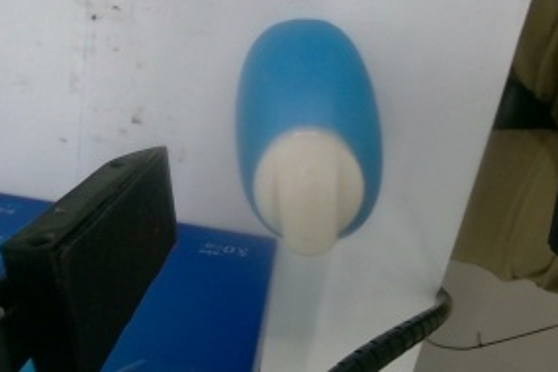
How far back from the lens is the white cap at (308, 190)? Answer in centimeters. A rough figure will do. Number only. 12
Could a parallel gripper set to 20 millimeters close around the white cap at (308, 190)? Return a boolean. false
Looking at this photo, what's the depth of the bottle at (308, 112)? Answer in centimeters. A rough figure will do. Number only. 13
